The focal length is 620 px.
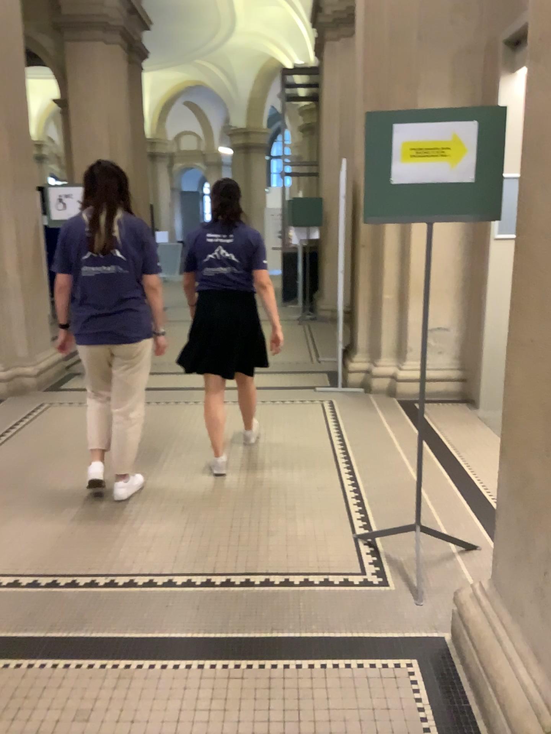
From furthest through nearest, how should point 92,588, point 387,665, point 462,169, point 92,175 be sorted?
1. point 92,175
2. point 92,588
3. point 462,169
4. point 387,665

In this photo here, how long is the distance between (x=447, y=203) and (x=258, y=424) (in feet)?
8.37

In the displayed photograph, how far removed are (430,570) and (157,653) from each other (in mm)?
1112

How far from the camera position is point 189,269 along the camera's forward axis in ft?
11.5

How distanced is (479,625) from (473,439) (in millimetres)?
2402

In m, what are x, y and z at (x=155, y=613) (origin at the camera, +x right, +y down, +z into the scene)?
(-0.44, 0.94, 2.29)

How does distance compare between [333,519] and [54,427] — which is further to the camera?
[54,427]

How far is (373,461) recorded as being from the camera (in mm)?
3717

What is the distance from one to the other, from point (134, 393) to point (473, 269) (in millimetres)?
2850

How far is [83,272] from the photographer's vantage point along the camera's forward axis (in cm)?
294

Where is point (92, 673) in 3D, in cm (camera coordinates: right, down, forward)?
(-59, 101, 198)

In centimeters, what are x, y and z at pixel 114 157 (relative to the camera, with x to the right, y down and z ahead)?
(-85, -107, 328)

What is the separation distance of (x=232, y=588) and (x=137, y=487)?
1127mm

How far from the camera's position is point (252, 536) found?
2846mm

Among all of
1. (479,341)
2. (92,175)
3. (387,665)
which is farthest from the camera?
(479,341)

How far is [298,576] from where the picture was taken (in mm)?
2514

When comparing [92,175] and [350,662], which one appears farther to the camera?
[92,175]

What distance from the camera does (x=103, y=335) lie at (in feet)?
9.92

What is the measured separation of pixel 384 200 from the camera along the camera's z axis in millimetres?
2328

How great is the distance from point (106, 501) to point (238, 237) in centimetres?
159

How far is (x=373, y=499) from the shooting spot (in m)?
3.22

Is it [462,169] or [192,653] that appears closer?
[192,653]

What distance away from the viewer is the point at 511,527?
1.80 metres
